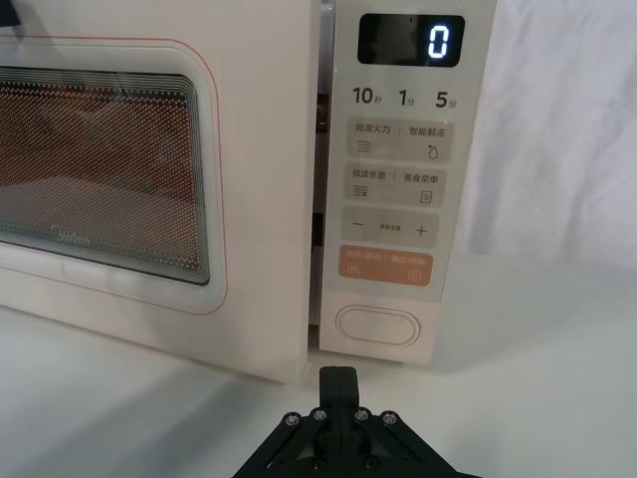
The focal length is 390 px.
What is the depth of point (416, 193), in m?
0.23
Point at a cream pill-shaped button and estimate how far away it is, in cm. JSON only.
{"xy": [359, 323], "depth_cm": 26.9}
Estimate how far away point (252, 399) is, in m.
0.26
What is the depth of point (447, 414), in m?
0.26
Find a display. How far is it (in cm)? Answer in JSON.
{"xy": [408, 40], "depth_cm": 20.0}
